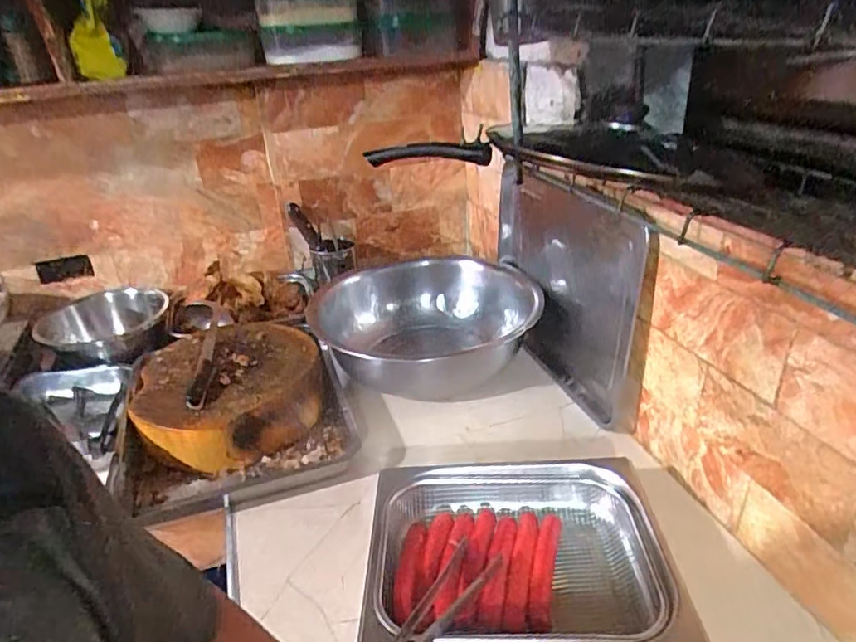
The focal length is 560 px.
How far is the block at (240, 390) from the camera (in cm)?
93.9
